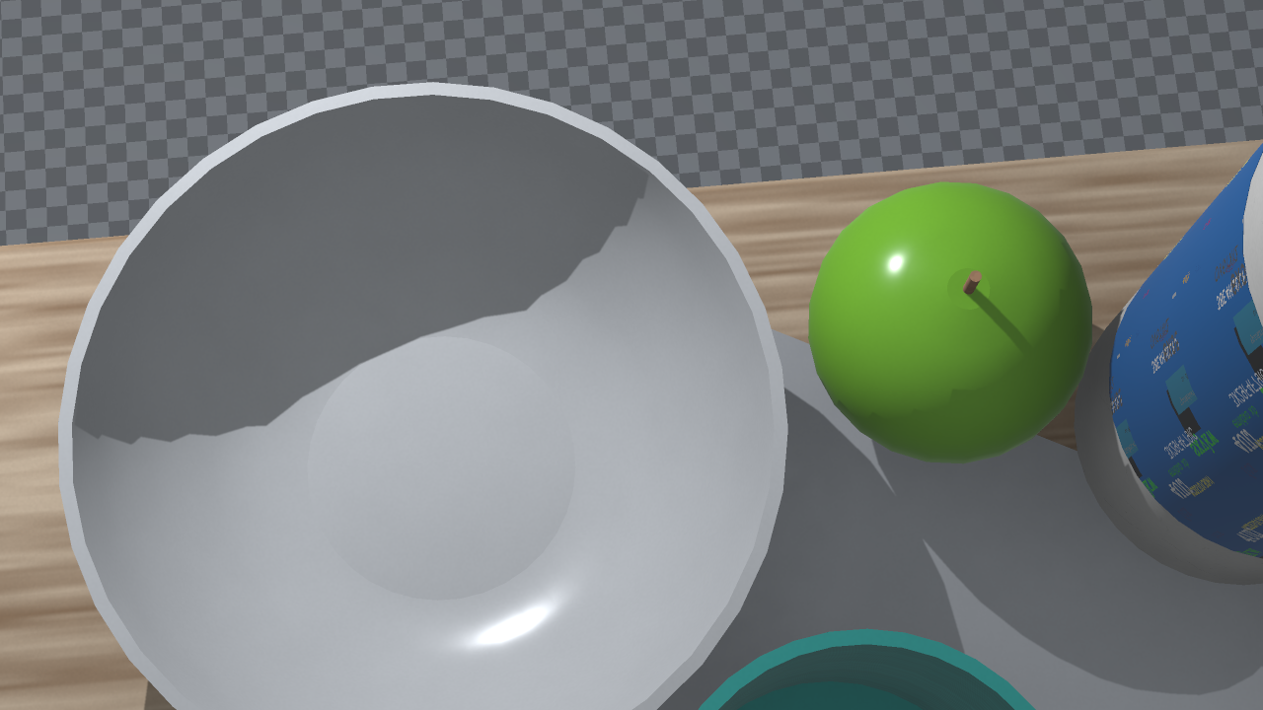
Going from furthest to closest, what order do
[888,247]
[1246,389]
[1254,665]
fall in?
1. [1254,665]
2. [888,247]
3. [1246,389]

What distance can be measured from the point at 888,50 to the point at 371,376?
104.2 cm

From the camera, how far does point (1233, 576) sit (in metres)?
0.51

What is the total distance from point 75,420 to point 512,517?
10.4 centimetres

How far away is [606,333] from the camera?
1.709 ft

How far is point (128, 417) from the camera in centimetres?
49.5

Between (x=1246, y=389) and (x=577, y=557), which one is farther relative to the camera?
(x=577, y=557)

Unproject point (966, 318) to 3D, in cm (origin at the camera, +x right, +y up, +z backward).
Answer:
(7.2, 0.8, -47.2)

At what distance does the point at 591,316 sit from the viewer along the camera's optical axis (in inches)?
20.54

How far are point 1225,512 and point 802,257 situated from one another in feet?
0.42

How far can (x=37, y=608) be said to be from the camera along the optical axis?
1.699 ft

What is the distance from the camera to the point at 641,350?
1.694 ft

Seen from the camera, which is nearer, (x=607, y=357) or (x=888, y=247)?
(x=888, y=247)

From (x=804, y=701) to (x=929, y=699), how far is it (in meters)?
0.03

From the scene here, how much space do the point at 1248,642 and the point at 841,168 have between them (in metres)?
1.00

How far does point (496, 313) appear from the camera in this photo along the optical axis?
1.732ft

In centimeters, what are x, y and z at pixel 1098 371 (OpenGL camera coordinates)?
(10.7, -0.4, -50.3)

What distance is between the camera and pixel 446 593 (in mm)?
513

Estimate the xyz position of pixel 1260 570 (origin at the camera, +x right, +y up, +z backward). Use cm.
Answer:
(14.1, -4.8, -49.5)

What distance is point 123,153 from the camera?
1.50 m

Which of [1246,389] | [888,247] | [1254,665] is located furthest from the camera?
[1254,665]

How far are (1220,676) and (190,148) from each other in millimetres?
1101
